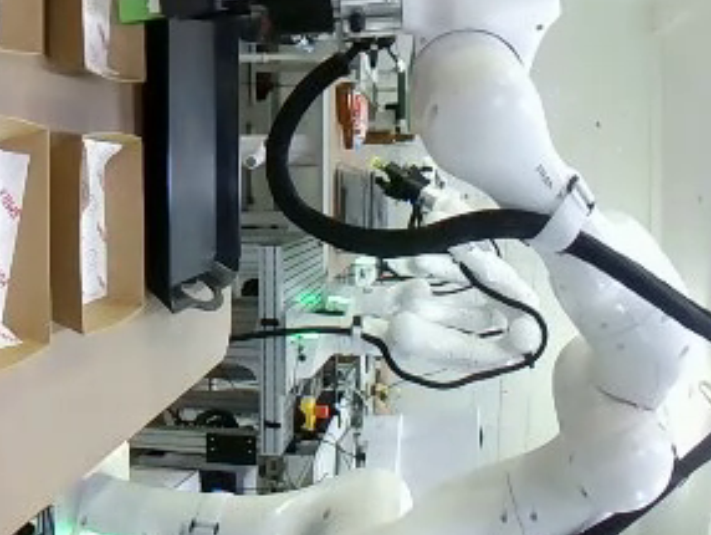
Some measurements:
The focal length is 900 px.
1. Depth of the surface at 650,18 minus depth of the surface at 65,309?
4.18 meters
2. Depth of the surface at 336,332 minus depth of the surface at 147,531?
1.77 meters
3. Depth of the surface at 563,70 minus depth of the surface at 247,521?
3.84 meters
